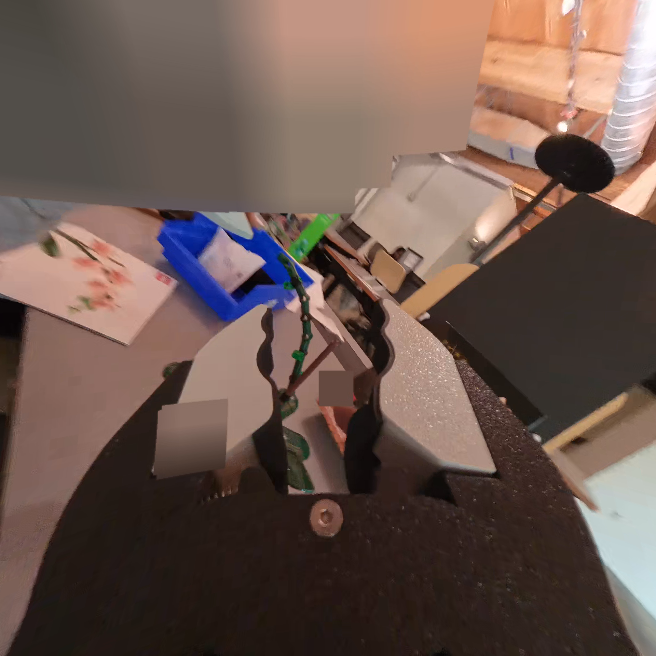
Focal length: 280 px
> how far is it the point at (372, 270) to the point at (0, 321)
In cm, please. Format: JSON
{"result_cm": 228.6}
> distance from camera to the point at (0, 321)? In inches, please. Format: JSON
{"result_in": 11.2}
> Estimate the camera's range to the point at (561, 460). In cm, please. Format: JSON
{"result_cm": 173.4}
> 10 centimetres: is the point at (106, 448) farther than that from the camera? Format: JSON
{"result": false}
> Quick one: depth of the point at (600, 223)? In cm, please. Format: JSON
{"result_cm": 47.8}
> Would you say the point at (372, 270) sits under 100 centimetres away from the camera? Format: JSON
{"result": false}
